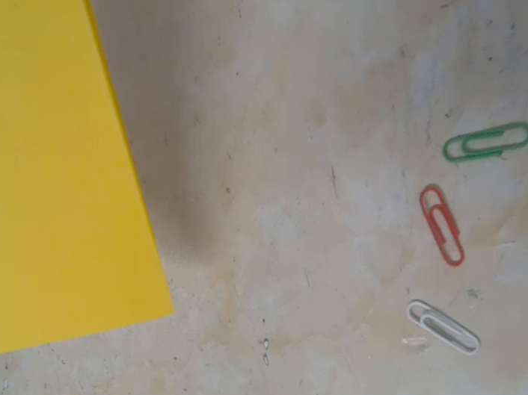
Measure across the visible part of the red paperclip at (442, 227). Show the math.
Real span: about 2.9 cm
Endpoints: (425, 186), (459, 265)
Apparent span = sqrt((459 - 425)^2 + (265 - 186)^2) = 86 px
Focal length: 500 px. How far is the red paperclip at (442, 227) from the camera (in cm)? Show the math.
Depth = focal length * real span / apparent span = 500 * 2.9 / 86 = 16.9 cm
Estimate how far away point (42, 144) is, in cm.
16.6
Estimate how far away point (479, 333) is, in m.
0.176
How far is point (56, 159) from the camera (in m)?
0.170
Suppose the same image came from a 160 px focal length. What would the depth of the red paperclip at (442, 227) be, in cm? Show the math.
Depth = focal length * real span / apparent span = 160 * 2.9 / 86 = 5.4 cm
